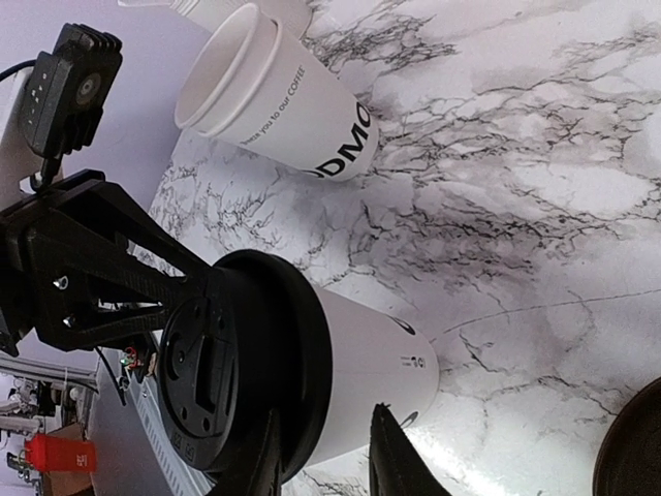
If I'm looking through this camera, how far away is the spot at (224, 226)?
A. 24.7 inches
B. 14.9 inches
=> B
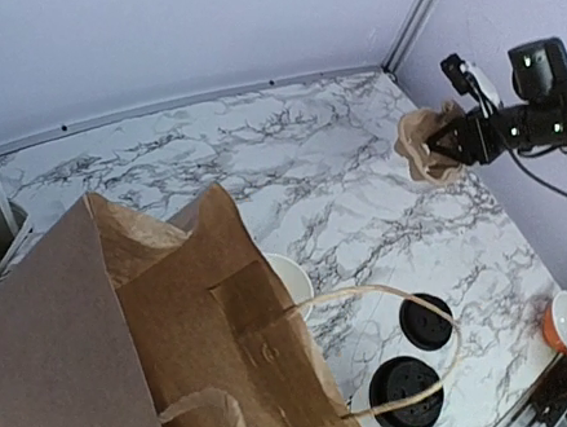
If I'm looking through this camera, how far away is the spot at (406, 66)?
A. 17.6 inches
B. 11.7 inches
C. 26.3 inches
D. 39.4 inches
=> D
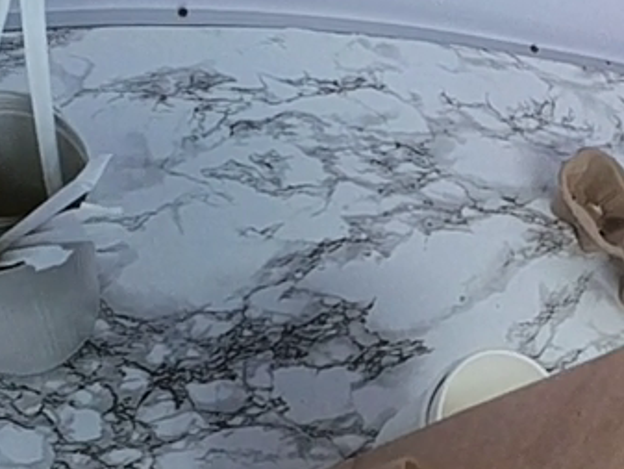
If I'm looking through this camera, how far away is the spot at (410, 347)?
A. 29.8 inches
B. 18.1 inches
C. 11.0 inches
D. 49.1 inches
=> B
